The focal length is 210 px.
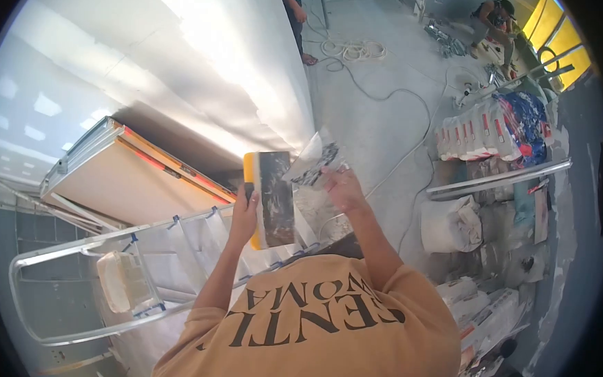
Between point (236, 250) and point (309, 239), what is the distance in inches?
36.69

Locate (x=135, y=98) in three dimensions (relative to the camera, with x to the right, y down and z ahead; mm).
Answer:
(-602, -334, 543)

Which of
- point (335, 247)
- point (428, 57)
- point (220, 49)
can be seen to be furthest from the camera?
point (428, 57)

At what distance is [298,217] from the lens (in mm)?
1309

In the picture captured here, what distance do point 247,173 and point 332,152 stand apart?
8.25 inches

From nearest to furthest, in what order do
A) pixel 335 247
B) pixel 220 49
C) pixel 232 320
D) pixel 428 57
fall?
pixel 232 320 → pixel 220 49 → pixel 335 247 → pixel 428 57

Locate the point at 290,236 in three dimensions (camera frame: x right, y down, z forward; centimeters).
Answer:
(-2.8, 13.0, 56.5)

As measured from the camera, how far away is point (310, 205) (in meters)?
1.603

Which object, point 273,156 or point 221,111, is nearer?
point 273,156

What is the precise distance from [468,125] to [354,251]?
0.979 m

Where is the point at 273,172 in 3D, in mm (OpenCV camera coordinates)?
(-70, -40, 536)

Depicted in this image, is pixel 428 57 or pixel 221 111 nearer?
pixel 221 111

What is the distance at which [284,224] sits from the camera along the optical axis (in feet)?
1.802

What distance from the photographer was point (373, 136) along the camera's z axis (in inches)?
61.93

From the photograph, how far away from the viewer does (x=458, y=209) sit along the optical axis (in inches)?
40.51

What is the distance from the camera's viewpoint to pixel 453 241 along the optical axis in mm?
1076

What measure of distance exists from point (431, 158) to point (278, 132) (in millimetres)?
1163

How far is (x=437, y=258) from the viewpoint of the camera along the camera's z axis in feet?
4.112

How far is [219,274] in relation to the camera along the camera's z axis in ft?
1.419

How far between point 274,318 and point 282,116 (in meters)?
0.875

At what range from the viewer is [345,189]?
47.9cm

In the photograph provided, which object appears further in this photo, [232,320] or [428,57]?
[428,57]

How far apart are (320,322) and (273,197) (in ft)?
1.100
